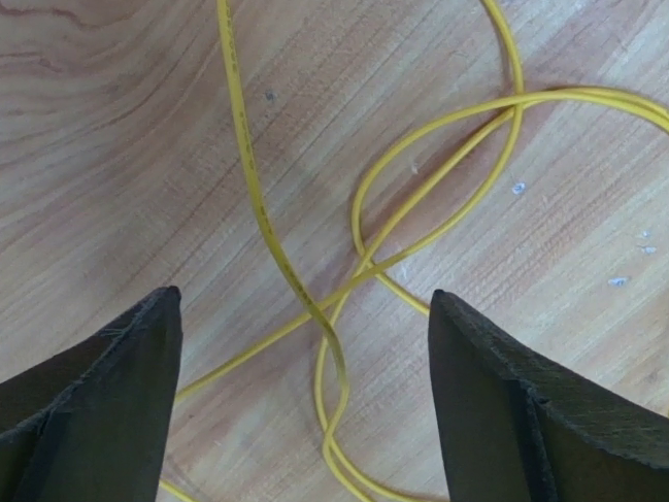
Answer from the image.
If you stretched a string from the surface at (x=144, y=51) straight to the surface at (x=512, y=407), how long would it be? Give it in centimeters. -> about 10.8 centimetres
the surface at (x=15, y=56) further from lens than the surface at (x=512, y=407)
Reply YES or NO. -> YES
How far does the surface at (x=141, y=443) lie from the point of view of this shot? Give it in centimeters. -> about 11.3 centimetres
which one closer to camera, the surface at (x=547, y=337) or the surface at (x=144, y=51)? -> the surface at (x=144, y=51)
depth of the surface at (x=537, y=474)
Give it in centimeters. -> about 8.2 centimetres
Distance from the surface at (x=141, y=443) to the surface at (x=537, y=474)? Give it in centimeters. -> about 6.5 centimetres
